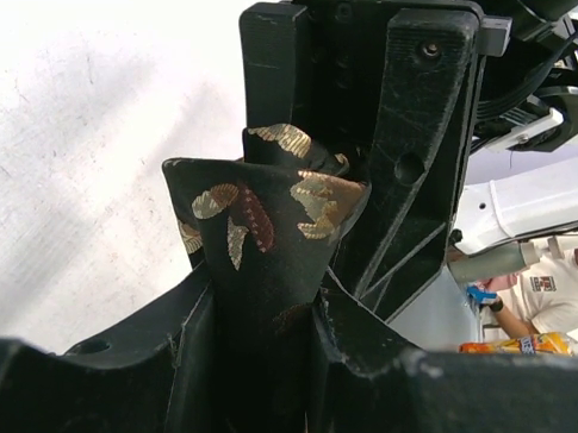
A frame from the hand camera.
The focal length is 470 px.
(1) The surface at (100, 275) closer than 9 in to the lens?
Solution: No
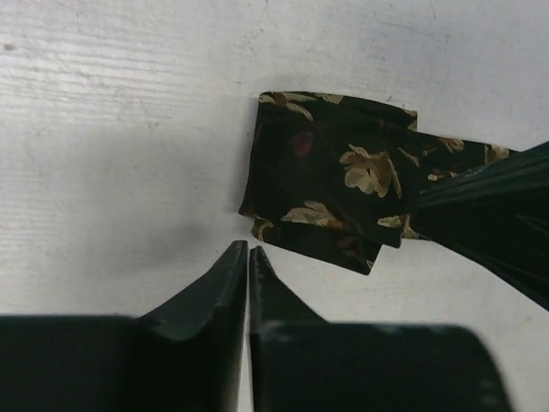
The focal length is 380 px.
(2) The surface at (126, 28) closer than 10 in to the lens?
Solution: Yes
